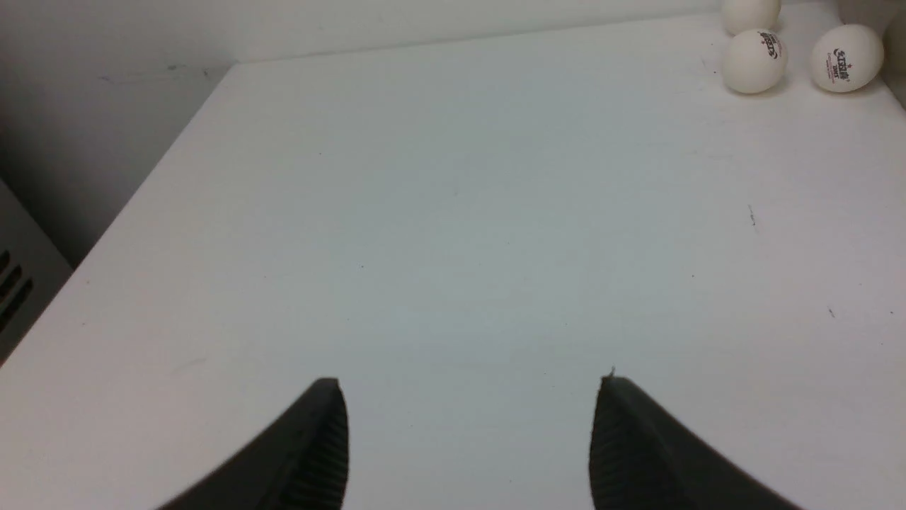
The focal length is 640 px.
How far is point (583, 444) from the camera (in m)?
0.256
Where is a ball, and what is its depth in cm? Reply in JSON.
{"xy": [756, 57], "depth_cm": 40.1}
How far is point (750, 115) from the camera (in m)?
0.413
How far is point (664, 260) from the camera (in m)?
0.327
